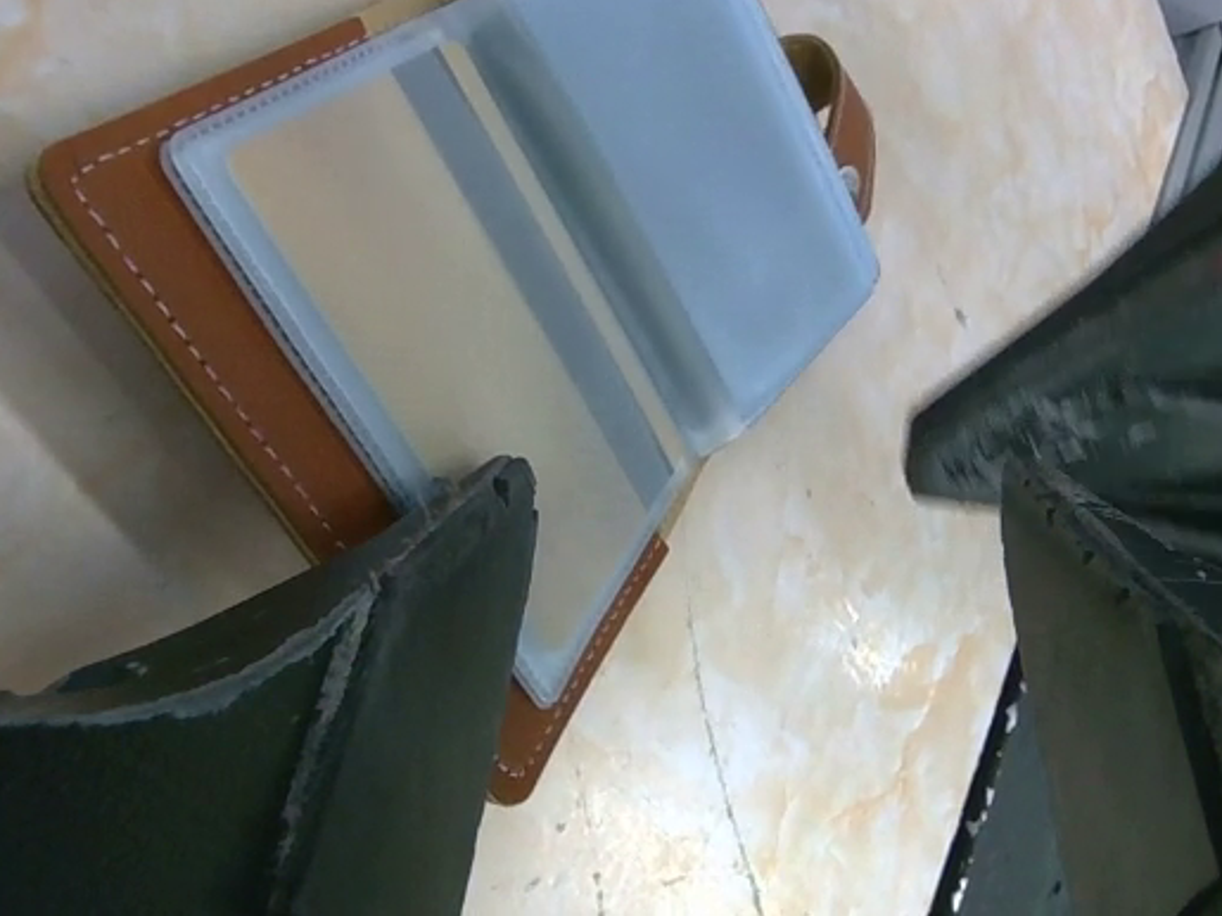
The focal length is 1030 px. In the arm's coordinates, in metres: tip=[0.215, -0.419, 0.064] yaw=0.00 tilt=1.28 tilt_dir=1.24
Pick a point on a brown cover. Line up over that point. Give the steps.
Brown cover: pixel (107, 200)
Spot straight below the gripper: (610, 501)
Gap right in the picture ≈ -0.082 m
Gap up in the picture ≈ 0.025 m
Picture right, in the arm's axes = (cos(yaw), sin(yaw)) = (cos(0.00), sin(0.00)) = (1.000, 0.000)
Picture up, in the arm's axes = (-sin(yaw), cos(yaw)) = (0.000, 1.000)
Move = gap right · picture right + gap up · picture up = -0.082 · (1.000, 0.000) + 0.025 · (0.000, 1.000) = (-0.082, 0.025) m
Goal = tip + move = (0.215, -0.419) + (-0.082, 0.025) = (0.133, -0.394) m
Distance to move = √((-0.082)² + 0.025²) = 0.086 m
Lined up before the move (within 0.02 m)? 0.086 ≥ 0.02, so no
